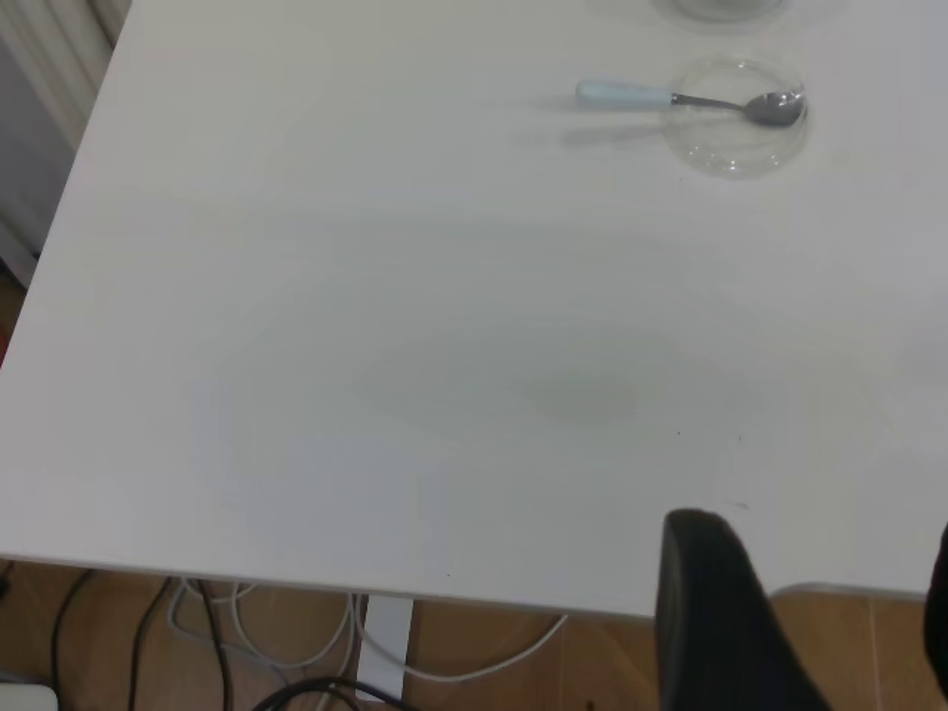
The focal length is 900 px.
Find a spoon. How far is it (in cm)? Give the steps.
Pixel: (778, 107)
Edges: (576, 97), (804, 110)
Size in pixels = √((804 − 576)² + (110 − 97)²) = 228 px
True size ≈ 13.9 cm
Distance = focal length × true size ÷ size in pixels = 900 × 13.9 ÷ 228 = 54.9 cm
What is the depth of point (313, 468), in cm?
48.2
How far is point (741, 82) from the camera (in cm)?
57.4
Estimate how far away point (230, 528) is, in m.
0.47
